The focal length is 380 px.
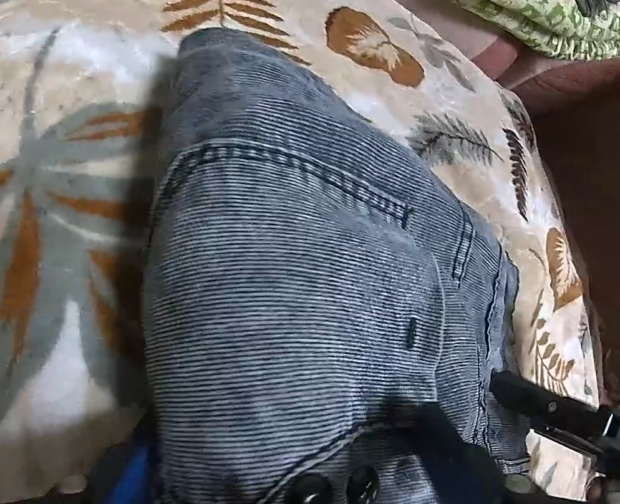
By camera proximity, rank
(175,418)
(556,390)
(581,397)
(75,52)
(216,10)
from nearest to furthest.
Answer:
(175,418)
(75,52)
(216,10)
(556,390)
(581,397)

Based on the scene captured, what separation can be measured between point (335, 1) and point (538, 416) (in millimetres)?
393

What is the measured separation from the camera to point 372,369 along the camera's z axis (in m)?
0.106

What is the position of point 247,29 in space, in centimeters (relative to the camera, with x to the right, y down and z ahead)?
(-3.8, -15.0, 22.2)

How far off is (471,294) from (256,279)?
0.125 m

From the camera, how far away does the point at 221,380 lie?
83 mm

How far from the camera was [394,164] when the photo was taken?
0.494ft

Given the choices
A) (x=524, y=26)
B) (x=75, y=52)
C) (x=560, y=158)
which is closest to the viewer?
(x=75, y=52)

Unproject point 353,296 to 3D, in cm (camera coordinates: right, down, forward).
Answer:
(1.3, 1.3, 11.0)

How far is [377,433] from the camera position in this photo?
0.327 ft

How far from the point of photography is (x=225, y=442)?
7.8cm

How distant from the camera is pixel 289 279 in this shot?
0.328 ft

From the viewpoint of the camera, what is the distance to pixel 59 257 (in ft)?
0.349

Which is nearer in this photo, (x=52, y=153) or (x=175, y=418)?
(x=175, y=418)

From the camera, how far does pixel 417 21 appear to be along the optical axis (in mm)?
484

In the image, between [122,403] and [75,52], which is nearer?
[122,403]

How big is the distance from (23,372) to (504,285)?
0.237 m

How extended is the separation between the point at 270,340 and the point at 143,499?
5.1 centimetres

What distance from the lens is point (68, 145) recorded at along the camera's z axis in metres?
0.119

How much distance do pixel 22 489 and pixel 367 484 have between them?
0.102m

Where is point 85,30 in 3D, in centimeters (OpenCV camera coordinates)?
(-10.0, -10.8, 13.4)

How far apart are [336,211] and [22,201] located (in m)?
0.107

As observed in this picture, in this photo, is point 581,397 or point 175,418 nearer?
point 175,418
